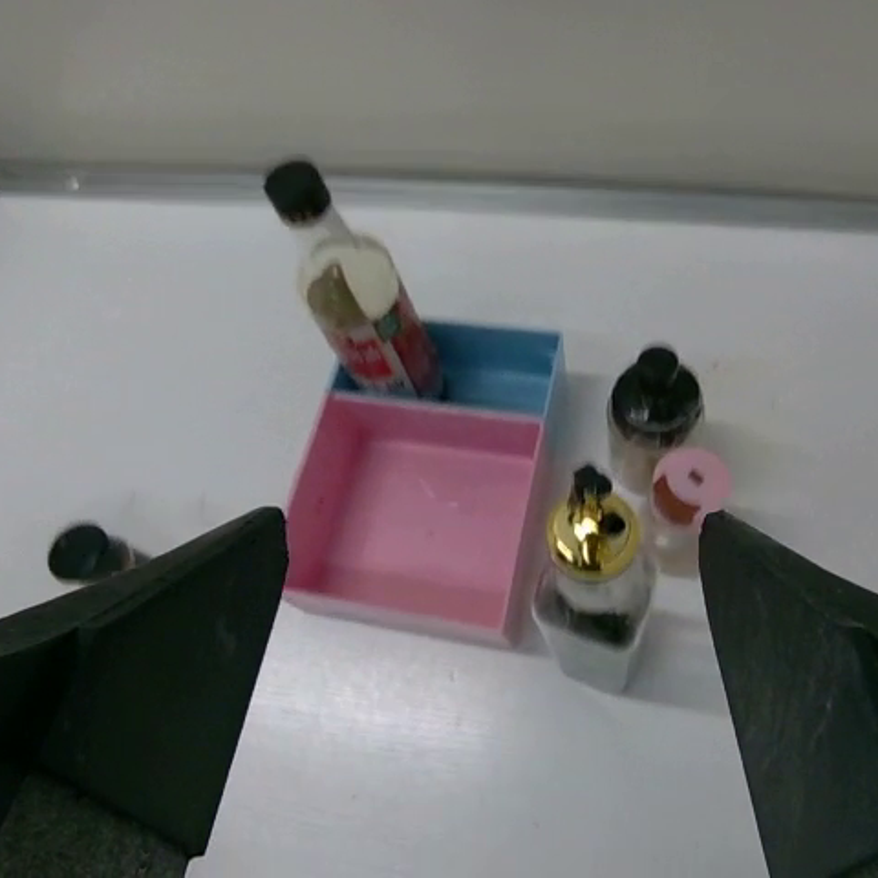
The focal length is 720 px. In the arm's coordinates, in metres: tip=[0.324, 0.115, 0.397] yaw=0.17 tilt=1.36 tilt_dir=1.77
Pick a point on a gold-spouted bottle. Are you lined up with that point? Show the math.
Gold-spouted bottle: pixel (593, 571)
Spot straight below the gripper: (588, 721)
Offset right in the picture ~ 0.017 m
Offset up in the picture ~ 0.028 m
Picture right, in the arm's axes = (cos(yaw), sin(yaw)) = (cos(0.17), sin(0.17)) = (0.986, 0.169)
Picture up, in the arm's axes = (-sin(yaw), cos(yaw)) = (-0.169, 0.986)
Move = offset right * picture right + offset up * picture up = 0.017 * (0.986, 0.169) + 0.028 * (-0.169, 0.986) = (0.012, 0.030) m
Target = tip + move = (0.324, 0.115) + (0.012, 0.030) = (0.336, 0.145) m
Length of the move = sqrt(0.012**2 + 0.030**2) = 0.032 m
Lined up (within 0.02 m)? 0.032 >= 0.02, so no
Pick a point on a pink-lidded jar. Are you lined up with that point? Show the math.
Pink-lidded jar: pixel (690, 491)
Spot straight below the gripper: (588, 721)
Offset right in the picture ~ 0.072 m
Offset up in the picture ~ 0.118 m
Picture right, in the arm's axes = (cos(yaw), sin(yaw)) = (cos(0.17), sin(0.17)) = (0.986, 0.169)
Picture up, in the arm's axes = (-sin(yaw), cos(yaw)) = (-0.169, 0.986)
Move = offset right * picture right + offset up * picture up = 0.072 * (0.986, 0.169) + 0.118 * (-0.169, 0.986) = (0.051, 0.129) m
Target = tip + move = (0.324, 0.115) + (0.051, 0.129) = (0.375, 0.244) m
Length of the move = sqrt(0.051**2 + 0.129**2) = 0.139 m
Lined up (within 0.02 m)? 0.139 >= 0.02, so no
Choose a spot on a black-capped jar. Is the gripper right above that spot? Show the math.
Black-capped jar: pixel (653, 406)
Spot straight below the gripper: (588, 721)
Offset right in the picture ~ 0.055 m
Offset up in the picture ~ 0.173 m
Picture right, in the arm's axes = (cos(yaw), sin(yaw)) = (cos(0.17), sin(0.17)) = (0.986, 0.169)
Picture up, in the arm's axes = (-sin(yaw), cos(yaw)) = (-0.169, 0.986)
Move = offset right * picture right + offset up * picture up = 0.055 * (0.986, 0.169) + 0.173 * (-0.169, 0.986) = (0.025, 0.180) m
Target = tip + move = (0.324, 0.115) + (0.025, 0.180) = (0.349, 0.295) m
Length of the move = sqrt(0.025**2 + 0.180**2) = 0.182 m
Lined up (within 0.02 m)? 0.182 >= 0.02, so no
